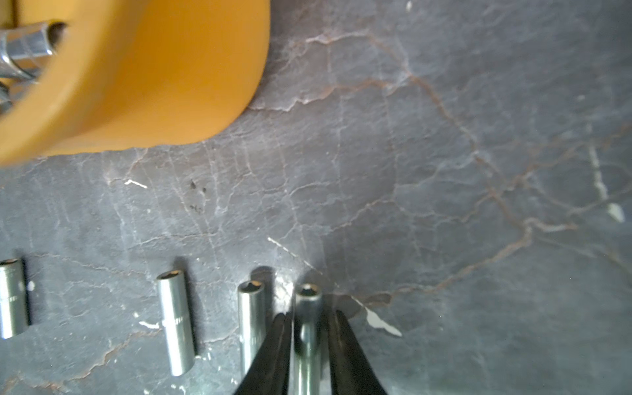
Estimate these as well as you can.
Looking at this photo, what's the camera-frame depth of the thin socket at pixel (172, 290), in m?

roughly 0.107 m

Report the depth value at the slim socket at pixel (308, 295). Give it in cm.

roughly 9.0 cm

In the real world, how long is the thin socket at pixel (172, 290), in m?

roughly 0.048 m

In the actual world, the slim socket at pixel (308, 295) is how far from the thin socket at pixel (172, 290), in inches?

roughly 2.7 in

